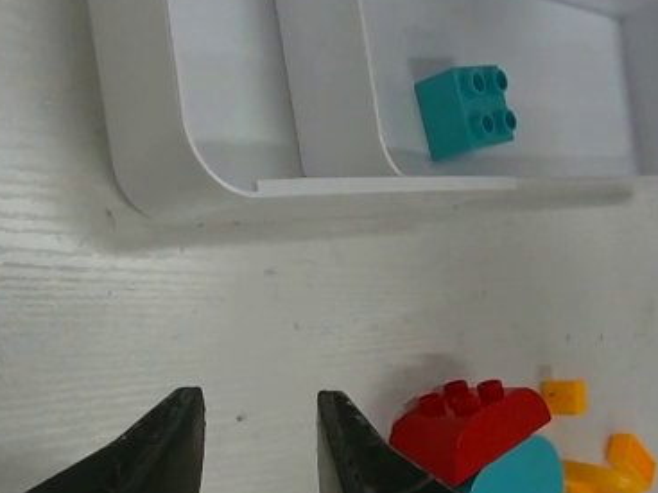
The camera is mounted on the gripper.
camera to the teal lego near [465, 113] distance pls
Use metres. 0.265m, roughly.
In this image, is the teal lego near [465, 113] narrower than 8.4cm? Yep
